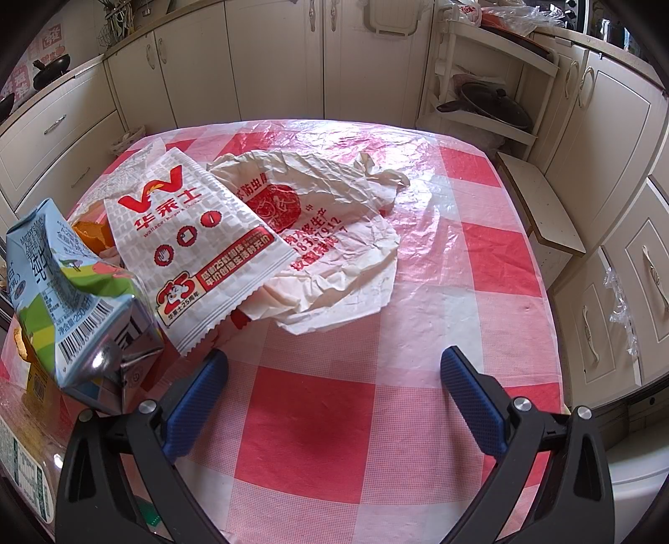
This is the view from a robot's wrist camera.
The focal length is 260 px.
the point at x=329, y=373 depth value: 11cm.
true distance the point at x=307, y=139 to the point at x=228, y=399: 23cm.
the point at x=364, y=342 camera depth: 12cm.
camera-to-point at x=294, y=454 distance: 9cm.
